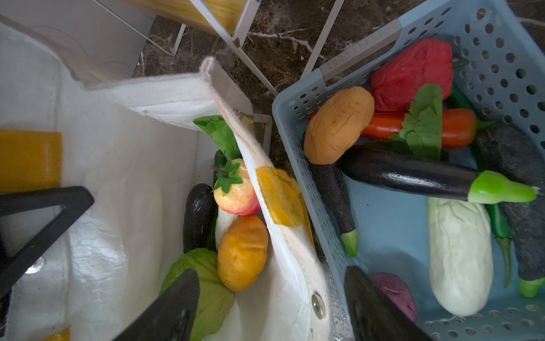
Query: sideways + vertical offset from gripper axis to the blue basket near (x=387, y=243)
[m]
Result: 0.149 m to the right; 0.102 m down
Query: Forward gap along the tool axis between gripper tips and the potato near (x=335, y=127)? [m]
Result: About 0.130 m
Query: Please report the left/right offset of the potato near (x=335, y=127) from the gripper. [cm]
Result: 6.8 cm to the right
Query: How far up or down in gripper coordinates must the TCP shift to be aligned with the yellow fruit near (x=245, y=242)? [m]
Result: 0.084 m down
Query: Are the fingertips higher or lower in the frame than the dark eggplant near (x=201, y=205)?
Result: Lower
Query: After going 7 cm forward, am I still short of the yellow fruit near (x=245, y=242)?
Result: Yes
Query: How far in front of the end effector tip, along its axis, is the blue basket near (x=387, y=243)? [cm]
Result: About 11.5 cm
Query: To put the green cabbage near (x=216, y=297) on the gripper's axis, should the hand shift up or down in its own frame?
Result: Down
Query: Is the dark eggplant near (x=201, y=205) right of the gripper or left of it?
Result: Left
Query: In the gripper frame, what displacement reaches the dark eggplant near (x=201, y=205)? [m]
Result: 0.103 m to the left; 0.086 m down; 0.172 m forward
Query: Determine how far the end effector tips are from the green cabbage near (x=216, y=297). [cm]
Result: About 18.8 cm
